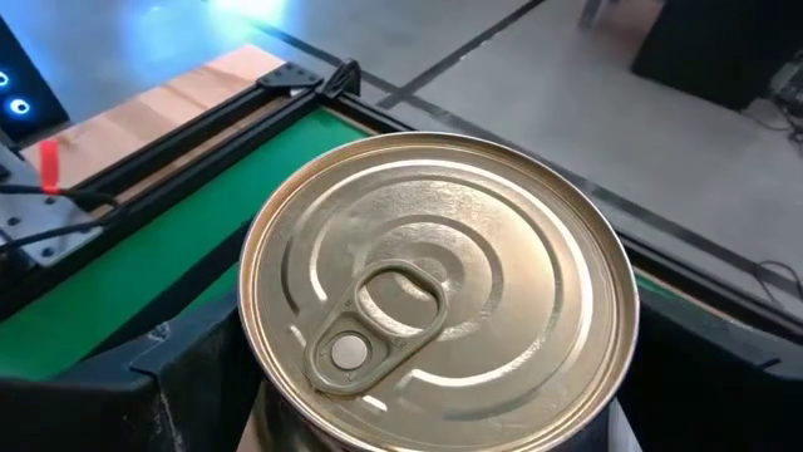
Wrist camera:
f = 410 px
how far r the fingers from the gold tin at column 439, row 299
=> Around 0.9 inches
